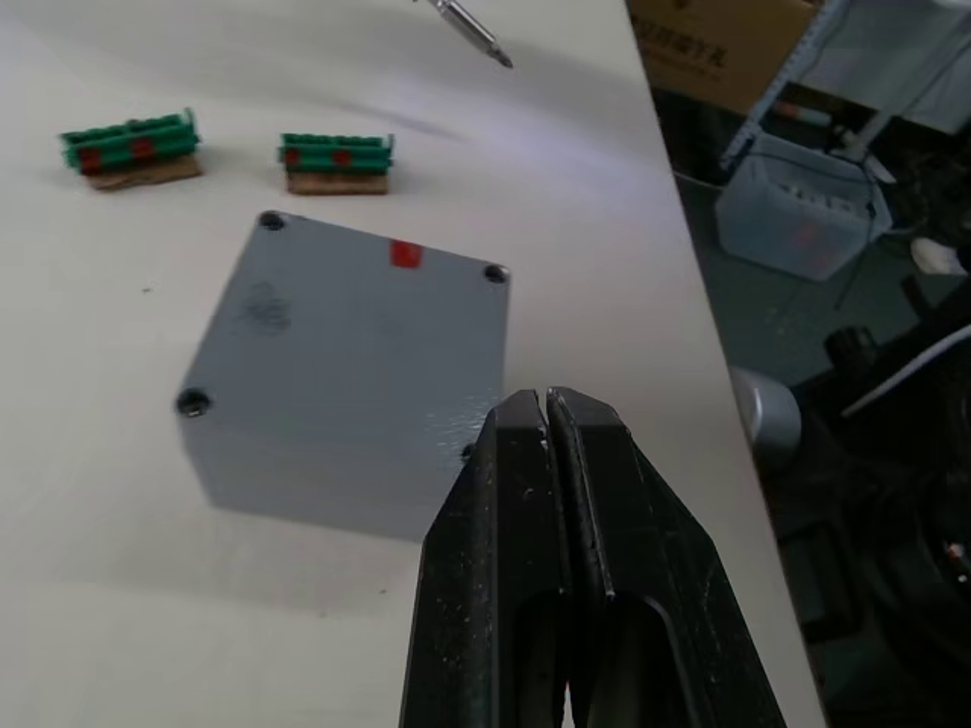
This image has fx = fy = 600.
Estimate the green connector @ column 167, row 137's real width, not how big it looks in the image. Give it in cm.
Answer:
1.5 centimeters
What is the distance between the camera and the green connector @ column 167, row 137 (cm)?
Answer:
24.0 centimeters
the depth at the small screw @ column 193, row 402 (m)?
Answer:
0.139 meters
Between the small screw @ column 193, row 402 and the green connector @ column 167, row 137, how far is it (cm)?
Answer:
15.5 centimeters
